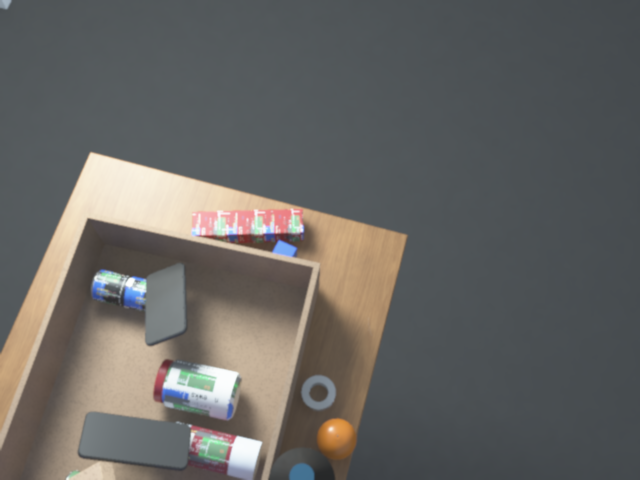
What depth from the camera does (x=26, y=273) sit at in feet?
7.12

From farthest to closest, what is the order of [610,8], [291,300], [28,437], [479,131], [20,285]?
[610,8], [479,131], [20,285], [291,300], [28,437]

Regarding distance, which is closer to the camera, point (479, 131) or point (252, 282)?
point (252, 282)

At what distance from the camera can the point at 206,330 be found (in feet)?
4.36

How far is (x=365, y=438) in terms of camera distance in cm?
201.3

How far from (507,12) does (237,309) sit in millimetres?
1657

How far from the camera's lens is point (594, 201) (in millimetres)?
2282

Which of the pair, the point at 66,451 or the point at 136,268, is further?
the point at 136,268

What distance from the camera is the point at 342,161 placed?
2319 millimetres

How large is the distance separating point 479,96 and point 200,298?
4.557ft

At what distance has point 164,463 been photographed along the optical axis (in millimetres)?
1150

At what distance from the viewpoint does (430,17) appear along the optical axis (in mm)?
2524

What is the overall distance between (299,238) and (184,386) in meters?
0.34

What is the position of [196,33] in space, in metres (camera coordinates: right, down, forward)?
(-0.396, -0.662, 2.485)

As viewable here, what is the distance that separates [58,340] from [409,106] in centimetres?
145.0

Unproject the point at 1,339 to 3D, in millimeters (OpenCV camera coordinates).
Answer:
(-861, 269, 2097)

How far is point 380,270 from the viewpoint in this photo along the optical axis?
1377 mm
